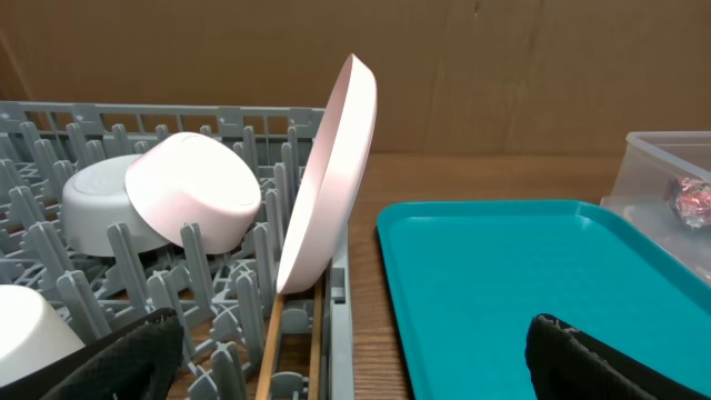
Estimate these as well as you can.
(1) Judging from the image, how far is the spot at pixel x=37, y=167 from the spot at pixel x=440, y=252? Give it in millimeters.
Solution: 520 mm
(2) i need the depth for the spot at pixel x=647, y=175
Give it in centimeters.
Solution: 41.0 cm
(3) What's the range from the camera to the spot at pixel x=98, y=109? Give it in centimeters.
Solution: 46.9 cm
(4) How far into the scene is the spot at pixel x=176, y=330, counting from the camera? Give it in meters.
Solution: 0.092 m
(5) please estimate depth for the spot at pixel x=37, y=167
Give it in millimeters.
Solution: 463 mm
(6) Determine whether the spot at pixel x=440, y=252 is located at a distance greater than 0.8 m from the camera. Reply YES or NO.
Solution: NO
